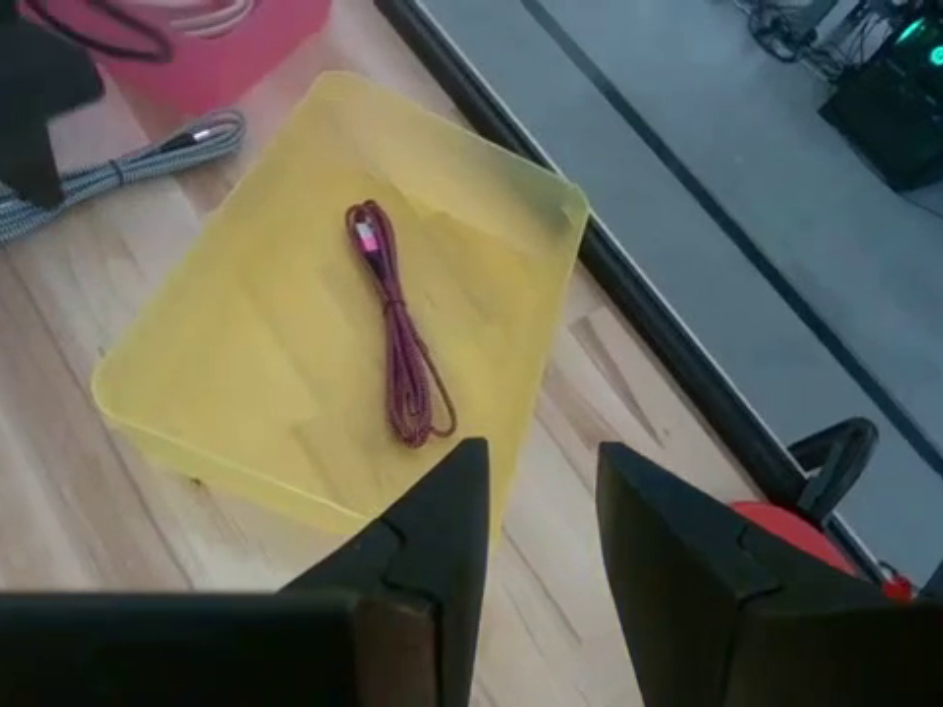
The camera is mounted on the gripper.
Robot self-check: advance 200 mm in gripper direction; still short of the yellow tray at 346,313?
Yep.
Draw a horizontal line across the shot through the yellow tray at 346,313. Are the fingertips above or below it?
Below.
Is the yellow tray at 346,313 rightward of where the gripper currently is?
Nope.
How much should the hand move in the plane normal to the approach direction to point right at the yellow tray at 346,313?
Left 95 mm, then down 56 mm.
